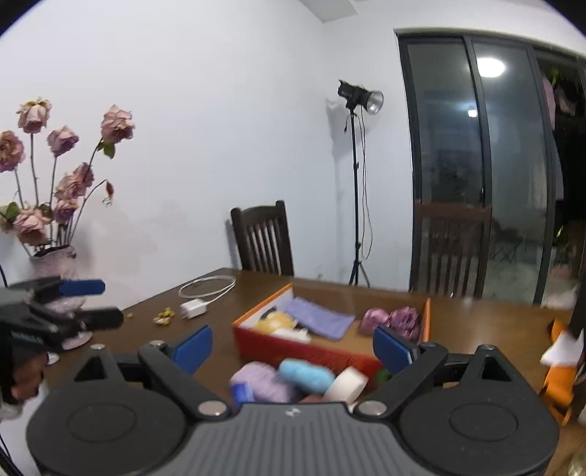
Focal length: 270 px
Along the viewing direction, how far away is the spot at (x=358, y=56) in m? Round it.
1.6
Find the real distance, not the image one, between the spot at (x=388, y=197) and the spot at (x=358, y=56). Answer in m. Round it.
1.2
Does the camera see the spot at (x=162, y=409) from a shorter distance than the spot at (x=388, y=197)? (yes/no)
Yes
Is the gap between the camera and the spot at (x=258, y=275) smaller than 0.5 meters? (yes/no)
No
